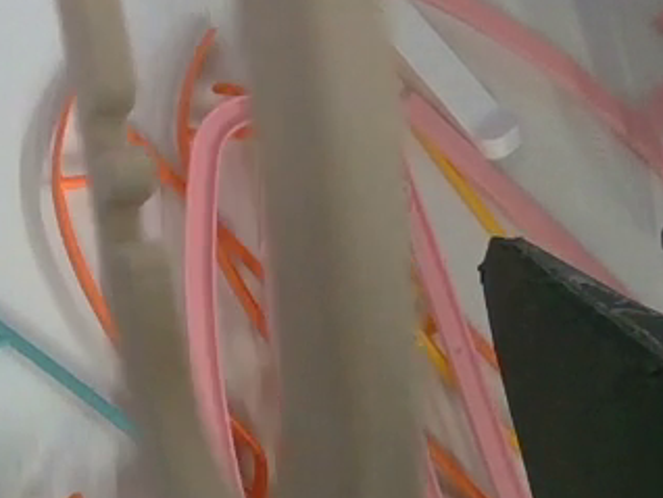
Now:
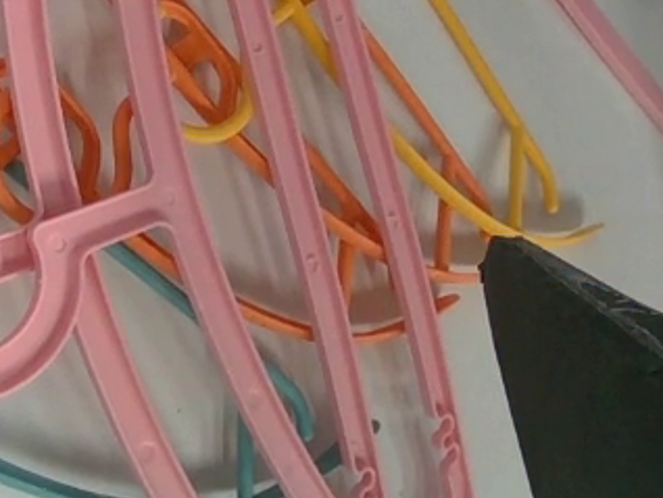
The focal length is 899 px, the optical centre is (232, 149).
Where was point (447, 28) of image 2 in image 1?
hidden
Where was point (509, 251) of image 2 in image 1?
on the gripper
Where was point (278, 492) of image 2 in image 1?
out of view
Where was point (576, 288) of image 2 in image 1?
on the gripper
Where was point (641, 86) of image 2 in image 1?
out of view
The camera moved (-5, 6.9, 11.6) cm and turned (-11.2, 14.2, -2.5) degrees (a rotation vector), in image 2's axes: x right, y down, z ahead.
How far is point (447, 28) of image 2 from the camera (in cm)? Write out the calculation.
In image 1: hidden, so can't triangulate
Depth by eye ≈ 45.1 cm
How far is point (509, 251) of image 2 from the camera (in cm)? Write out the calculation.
In image 1: it moves with the camera, so can't triangulate
Depth by eye ≈ 13.9 cm
